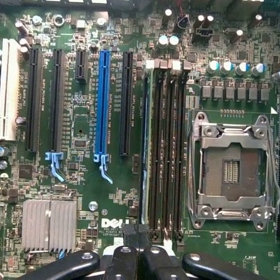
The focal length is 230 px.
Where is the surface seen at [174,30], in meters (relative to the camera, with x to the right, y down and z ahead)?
(0.032, -0.099, 0.212)

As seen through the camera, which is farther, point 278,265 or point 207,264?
point 278,265

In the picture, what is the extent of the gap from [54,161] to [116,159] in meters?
0.052

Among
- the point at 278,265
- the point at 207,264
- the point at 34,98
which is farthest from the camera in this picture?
the point at 278,265

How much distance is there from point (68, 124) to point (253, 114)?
0.547 ft

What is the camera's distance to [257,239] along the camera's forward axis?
8.29 inches

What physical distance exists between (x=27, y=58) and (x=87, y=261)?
186 mm

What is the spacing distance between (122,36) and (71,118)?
0.288ft

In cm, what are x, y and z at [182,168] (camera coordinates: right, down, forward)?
(3.7, 2.5, 20.5)

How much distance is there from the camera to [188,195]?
0.205m

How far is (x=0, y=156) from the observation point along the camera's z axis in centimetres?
19.3

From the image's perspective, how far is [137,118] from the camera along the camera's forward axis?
20.7 centimetres

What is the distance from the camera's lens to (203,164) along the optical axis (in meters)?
0.206

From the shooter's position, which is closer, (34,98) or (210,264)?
(210,264)

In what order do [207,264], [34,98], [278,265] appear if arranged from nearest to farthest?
[207,264] → [34,98] → [278,265]

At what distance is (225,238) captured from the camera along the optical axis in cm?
20.9

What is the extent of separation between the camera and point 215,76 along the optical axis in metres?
0.213

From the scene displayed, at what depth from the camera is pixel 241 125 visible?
211 mm

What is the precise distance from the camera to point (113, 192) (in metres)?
0.203

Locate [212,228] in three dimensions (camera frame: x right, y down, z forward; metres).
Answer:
(0.065, 0.079, 0.208)

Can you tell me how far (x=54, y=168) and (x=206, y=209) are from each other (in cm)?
13.5

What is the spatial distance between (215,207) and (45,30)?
219 mm
